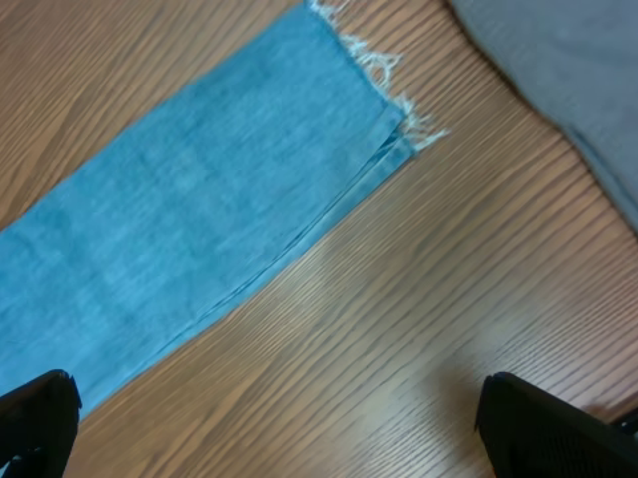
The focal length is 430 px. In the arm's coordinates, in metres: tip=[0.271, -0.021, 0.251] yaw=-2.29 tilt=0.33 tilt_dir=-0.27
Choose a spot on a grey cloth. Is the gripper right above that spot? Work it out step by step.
Grey cloth: at (602, 59)
Where the gripper would land: (328, 237)
Offset right in the image ≈ 0.183 m
Offset up in the image ≈ 0.128 m
Image right, in the arm's axes = (cos(yaw), sin(yaw)) = (cos(-2.29), sin(-2.29)) = (-0.659, -0.752)
Image up, in the arm's axes = (-sin(yaw), cos(yaw)) = (0.752, -0.659)
Move = offset right × image right + offset up × image up = 0.183 × (-0.659, -0.752) + 0.128 × (0.752, -0.659) = (-0.024, -0.222) m
Target = tip + move = (0.271, -0.021) + (-0.024, -0.222) = (0.247, -0.243) m
Length of the move = √((-0.024)² + (-0.222)²) = 0.223 m
Lined up (within 0.02 m)? 0.223 ≥ 0.02, so no
